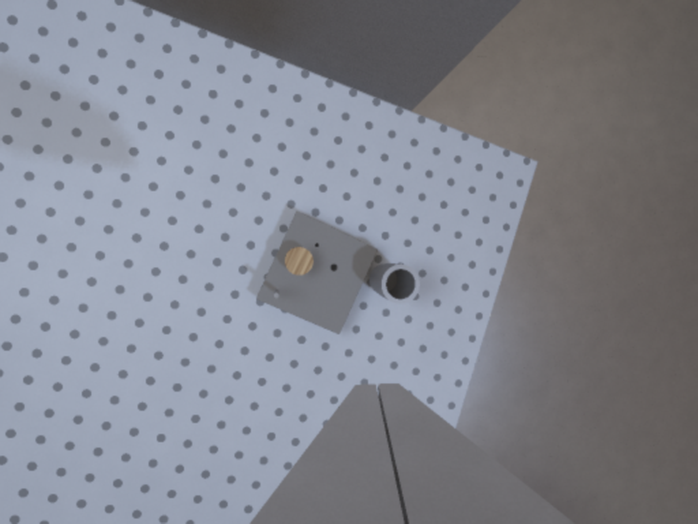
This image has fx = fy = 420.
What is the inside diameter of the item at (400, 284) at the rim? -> 2.7 cm.
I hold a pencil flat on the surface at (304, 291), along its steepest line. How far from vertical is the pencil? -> 90°.
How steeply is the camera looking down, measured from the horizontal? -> 80°.
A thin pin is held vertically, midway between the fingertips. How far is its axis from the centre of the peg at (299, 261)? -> 4.3 cm.
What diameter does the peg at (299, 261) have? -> 2.6 cm.
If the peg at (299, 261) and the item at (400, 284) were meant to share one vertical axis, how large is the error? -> 9.2 cm.
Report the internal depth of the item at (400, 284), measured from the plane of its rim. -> 5.3 cm.
